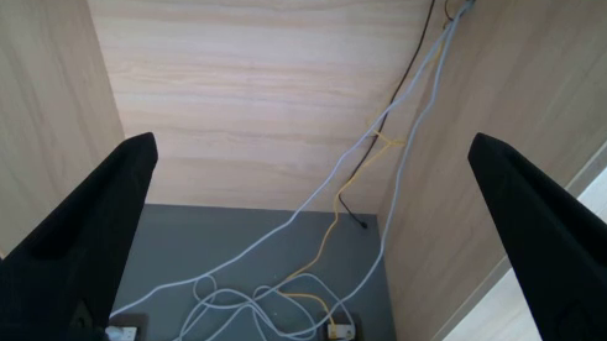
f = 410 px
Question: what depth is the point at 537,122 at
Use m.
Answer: About 0.576 meters.

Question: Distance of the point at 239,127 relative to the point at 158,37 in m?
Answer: About 0.279 meters.

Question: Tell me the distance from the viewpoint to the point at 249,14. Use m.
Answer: About 0.804 meters.

